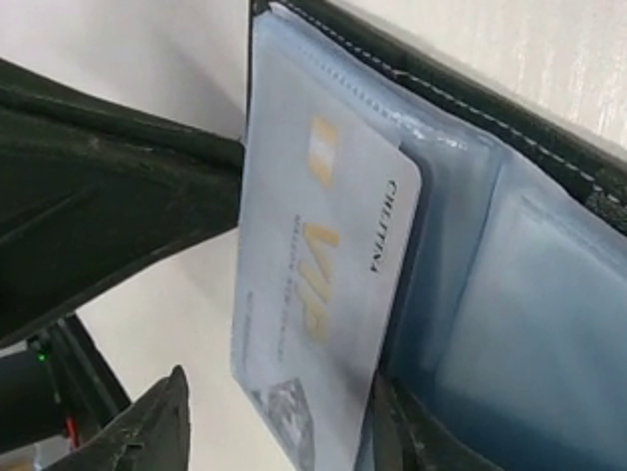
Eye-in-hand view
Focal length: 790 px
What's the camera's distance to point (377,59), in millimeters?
138 mm.

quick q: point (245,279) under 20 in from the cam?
Yes.

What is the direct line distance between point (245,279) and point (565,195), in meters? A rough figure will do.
0.09 m.

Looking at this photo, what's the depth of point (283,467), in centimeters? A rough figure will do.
23 cm.

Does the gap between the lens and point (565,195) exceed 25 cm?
No.

